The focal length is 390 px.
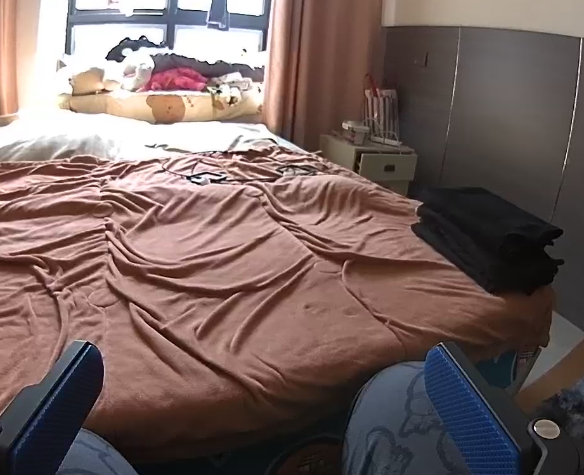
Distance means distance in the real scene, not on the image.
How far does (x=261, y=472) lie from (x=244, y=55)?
7.350ft

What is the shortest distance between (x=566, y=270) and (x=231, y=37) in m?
2.532

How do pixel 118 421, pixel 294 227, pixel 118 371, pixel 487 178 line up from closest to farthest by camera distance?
pixel 118 421
pixel 118 371
pixel 294 227
pixel 487 178

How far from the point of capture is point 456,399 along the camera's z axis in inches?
4.12

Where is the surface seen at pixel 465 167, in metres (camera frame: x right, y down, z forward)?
(0.864, -0.340, 1.779)

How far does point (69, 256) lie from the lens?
24.55 inches

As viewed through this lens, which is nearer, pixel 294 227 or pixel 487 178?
pixel 294 227

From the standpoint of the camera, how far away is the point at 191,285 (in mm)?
583

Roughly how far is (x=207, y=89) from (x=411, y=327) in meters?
1.815

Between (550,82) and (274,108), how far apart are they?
1369 mm

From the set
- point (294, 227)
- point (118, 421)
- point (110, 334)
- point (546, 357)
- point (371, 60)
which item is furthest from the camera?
point (371, 60)

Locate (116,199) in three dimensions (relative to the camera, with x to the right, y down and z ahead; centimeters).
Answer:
(-41.7, -8.9, 85.9)

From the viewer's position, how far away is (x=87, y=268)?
59.0 cm

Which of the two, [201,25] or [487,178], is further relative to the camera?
[201,25]

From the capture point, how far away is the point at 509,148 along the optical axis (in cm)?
153.7

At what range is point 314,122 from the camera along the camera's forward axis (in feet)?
6.848

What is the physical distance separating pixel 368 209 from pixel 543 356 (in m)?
0.845

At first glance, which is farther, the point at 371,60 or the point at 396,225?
the point at 371,60

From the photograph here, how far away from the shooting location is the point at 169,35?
2.374 meters

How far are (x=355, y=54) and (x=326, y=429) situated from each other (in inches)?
80.55

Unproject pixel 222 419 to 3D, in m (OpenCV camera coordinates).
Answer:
(-0.073, 0.201, 0.391)

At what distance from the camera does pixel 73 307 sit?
0.497 meters

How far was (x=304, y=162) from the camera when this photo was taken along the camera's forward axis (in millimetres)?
1266
